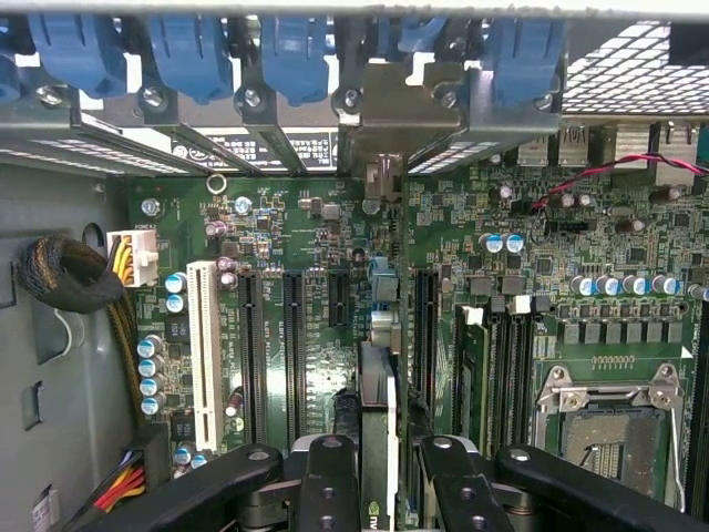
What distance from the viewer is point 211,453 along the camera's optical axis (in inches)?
8.13

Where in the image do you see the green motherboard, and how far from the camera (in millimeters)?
(322, 222), 201 millimeters

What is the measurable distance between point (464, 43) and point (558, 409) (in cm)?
18.7

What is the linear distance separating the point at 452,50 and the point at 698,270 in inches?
7.76

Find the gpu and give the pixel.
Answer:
(377,388)

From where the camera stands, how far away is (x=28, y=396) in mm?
144

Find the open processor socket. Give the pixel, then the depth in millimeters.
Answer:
(603, 426), 217 millimeters

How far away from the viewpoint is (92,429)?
0.586 ft

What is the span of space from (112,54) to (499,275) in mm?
175

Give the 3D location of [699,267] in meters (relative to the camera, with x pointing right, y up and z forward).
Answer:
(0.169, 0.002, 0.211)

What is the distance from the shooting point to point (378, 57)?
0.292 feet

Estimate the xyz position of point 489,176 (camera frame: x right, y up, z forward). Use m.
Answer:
(0.062, 0.043, 0.201)

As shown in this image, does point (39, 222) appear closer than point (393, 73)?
No

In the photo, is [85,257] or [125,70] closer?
[125,70]

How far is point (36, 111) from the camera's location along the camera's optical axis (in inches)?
3.45

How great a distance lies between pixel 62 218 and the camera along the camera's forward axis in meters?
0.160

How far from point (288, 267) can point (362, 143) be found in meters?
0.101

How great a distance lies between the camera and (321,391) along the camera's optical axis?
210 mm

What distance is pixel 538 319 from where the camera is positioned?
210mm

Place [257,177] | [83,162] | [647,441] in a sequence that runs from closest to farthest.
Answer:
[83,162] < [257,177] < [647,441]
